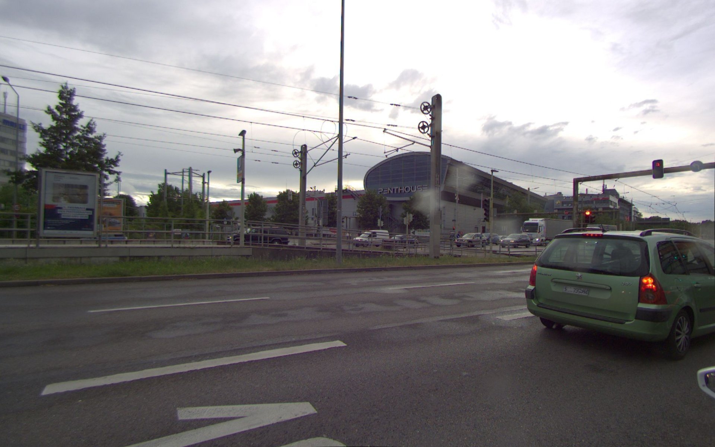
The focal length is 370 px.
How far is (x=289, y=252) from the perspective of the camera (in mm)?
13884

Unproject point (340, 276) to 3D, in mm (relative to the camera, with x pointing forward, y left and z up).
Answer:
(10628, 585, -1390)

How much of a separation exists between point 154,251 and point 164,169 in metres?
37.3

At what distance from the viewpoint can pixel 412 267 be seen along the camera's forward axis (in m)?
13.3

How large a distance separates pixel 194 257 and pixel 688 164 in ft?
84.0

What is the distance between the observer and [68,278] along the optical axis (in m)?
8.59

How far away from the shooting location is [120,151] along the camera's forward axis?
31133mm

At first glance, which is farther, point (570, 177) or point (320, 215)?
point (320, 215)

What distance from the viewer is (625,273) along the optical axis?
4309mm

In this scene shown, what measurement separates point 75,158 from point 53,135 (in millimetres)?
2028

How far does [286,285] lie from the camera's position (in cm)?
875

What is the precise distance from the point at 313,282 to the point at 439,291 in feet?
10.1

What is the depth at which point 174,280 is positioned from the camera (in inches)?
358

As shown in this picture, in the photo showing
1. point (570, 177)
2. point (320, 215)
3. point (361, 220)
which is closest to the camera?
point (570, 177)

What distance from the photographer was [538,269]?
206 inches

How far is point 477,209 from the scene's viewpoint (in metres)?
33.0

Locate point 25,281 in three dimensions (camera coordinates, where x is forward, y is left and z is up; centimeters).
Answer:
(820, 750, -119)

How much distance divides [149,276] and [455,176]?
48.4 meters

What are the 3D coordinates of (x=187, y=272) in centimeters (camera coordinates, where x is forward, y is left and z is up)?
(992, 468, -122)

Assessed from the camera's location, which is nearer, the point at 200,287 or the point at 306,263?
the point at 200,287

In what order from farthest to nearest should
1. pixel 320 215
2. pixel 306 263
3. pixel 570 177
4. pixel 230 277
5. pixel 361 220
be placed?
1. pixel 361 220
2. pixel 320 215
3. pixel 570 177
4. pixel 306 263
5. pixel 230 277

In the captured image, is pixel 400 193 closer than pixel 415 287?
No

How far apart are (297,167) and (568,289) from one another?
2388 centimetres
